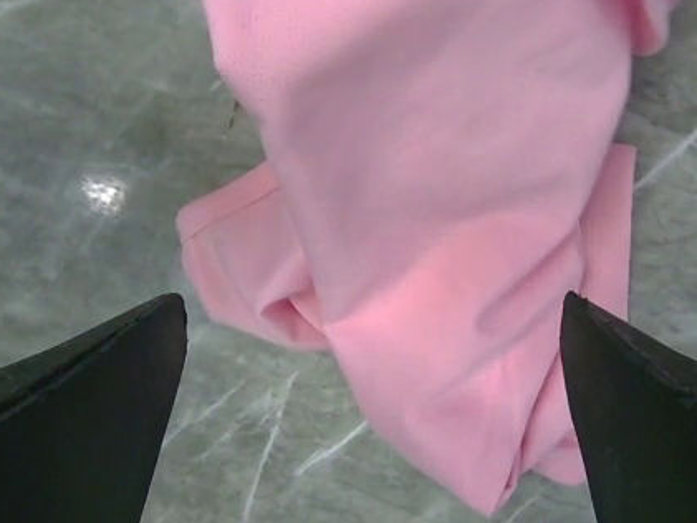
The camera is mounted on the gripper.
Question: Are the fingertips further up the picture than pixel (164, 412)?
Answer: Yes.

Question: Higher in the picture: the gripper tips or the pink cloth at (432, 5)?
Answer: The pink cloth at (432, 5).

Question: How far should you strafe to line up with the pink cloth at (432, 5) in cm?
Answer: Right 1.5 cm.

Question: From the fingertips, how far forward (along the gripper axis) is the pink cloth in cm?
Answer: 7.5 cm.

